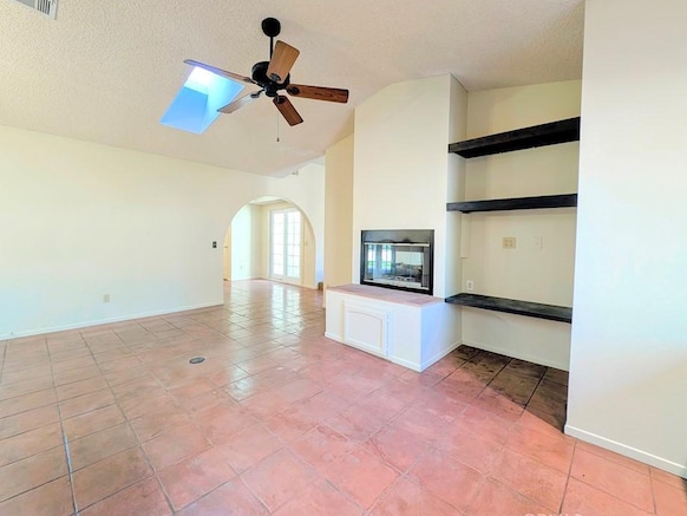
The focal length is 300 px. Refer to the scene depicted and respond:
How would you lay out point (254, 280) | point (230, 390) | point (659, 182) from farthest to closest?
point (254, 280) > point (230, 390) > point (659, 182)

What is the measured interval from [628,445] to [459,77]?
325cm

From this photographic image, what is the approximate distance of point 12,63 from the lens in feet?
7.99

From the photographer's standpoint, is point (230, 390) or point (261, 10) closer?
point (261, 10)

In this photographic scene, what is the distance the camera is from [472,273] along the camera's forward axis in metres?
3.50

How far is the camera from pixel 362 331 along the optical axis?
3.35m

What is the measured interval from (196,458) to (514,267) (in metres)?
3.26

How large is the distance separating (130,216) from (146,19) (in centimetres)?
311

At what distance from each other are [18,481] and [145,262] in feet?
11.7

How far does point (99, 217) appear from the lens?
4.14 meters

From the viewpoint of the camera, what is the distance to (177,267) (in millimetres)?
4989

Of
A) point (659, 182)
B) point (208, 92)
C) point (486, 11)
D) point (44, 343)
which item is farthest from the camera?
point (208, 92)

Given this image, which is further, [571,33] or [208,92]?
[208,92]

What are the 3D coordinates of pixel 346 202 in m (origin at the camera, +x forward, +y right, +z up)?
(5.20, 0.03, 0.99)

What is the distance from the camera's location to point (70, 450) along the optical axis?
1793mm

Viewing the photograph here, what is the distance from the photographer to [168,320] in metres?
4.48

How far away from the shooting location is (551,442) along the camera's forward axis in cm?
200

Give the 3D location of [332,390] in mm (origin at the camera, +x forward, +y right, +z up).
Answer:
(2562, -106, -1115)

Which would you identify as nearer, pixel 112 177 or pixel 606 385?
pixel 606 385

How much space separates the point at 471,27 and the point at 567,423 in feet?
9.59

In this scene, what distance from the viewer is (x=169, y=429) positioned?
2.01m

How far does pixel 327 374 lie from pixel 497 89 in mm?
3495

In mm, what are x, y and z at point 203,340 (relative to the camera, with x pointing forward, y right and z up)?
(3668, -1756, -1019)
